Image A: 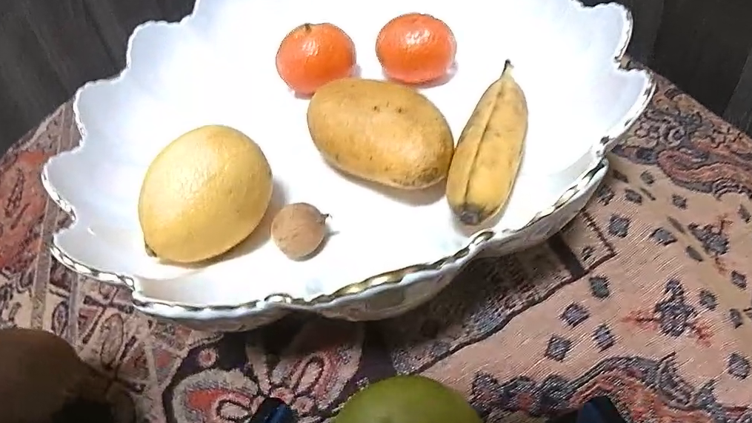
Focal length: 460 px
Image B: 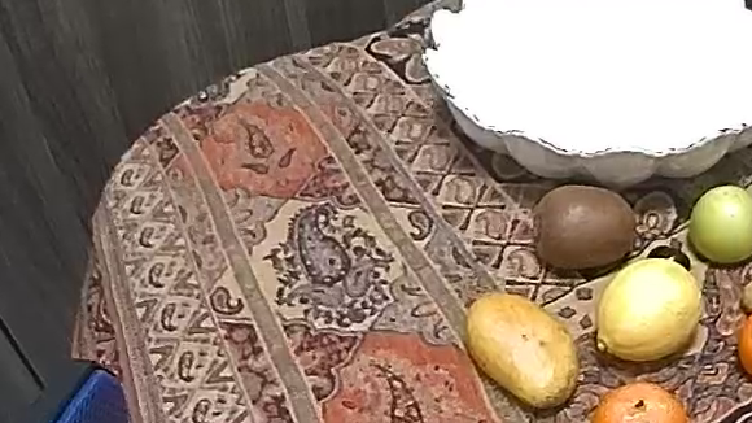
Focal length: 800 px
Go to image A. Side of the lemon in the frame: left.
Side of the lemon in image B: right.
